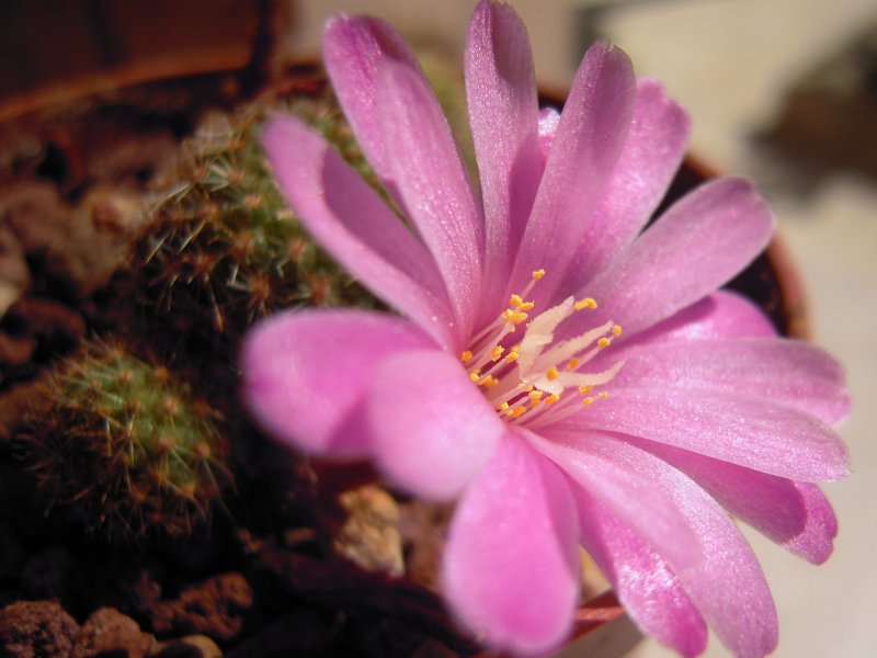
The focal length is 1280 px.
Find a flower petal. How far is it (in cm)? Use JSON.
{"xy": [724, 430], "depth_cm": 8.2}
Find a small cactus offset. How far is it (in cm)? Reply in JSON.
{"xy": [241, 228], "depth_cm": 9.5}
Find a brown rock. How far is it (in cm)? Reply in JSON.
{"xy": [207, 609], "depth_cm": 9.4}
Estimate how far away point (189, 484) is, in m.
0.091
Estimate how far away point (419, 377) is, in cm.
7.3
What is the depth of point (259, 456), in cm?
10.0
